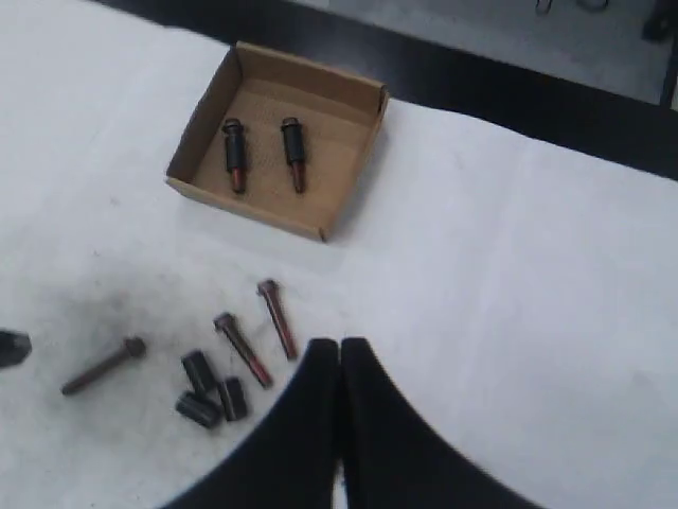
Weighing pixel (84,205) against pixel (409,386) for camera distance, the nearer is pixel (409,386).
Between pixel (96,364) and pixel (288,91), the object deeper in the scene is pixel (288,91).
The direct distance between pixel (620,207) and pixel (409,386) works out to 24.9 cm.
